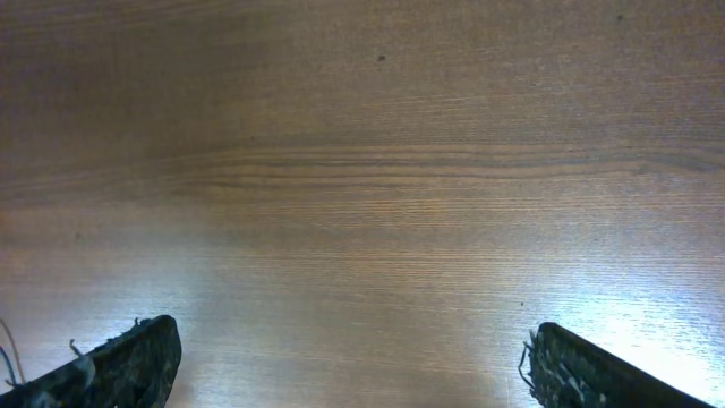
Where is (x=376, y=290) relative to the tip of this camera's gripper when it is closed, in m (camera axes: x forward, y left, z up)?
(0.251, -0.017, -0.047)

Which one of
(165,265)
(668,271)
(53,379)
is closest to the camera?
(53,379)

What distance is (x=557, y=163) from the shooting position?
0.994ft

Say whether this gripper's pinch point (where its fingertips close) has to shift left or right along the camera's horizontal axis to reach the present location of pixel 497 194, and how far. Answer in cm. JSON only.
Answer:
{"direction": "right", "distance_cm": 11.9}

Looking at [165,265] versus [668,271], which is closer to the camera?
[668,271]

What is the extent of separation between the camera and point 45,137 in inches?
15.68

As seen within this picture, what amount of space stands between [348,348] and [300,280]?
81 millimetres

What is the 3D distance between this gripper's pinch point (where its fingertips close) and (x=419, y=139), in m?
0.251

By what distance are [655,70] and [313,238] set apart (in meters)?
0.314

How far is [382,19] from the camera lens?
31.7cm

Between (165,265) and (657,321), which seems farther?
(165,265)

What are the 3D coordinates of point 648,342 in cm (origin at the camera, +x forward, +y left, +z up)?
(30.5, -24.3, -11.7)

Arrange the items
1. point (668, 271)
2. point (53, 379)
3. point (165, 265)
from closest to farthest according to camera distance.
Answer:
point (53, 379)
point (668, 271)
point (165, 265)

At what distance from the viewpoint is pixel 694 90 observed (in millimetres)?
279

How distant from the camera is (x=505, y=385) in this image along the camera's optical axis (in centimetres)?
33.3

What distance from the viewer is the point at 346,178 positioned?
0.339m

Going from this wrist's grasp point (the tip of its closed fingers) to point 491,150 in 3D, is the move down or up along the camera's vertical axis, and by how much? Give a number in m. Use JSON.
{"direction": "up", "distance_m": 0.080}

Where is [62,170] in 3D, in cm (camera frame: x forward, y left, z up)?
(39.9, 32.5, 3.6)

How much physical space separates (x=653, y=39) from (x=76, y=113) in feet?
1.768

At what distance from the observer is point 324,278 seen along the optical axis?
0.355 metres

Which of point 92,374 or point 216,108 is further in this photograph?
point 216,108

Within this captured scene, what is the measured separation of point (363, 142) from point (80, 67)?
310mm

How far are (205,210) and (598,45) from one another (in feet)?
1.240

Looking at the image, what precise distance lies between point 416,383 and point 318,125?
10.25 inches

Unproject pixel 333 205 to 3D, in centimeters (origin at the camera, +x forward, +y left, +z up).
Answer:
(34.4, 2.4, -0.2)

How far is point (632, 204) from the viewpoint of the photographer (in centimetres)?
29.6

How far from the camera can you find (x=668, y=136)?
285mm
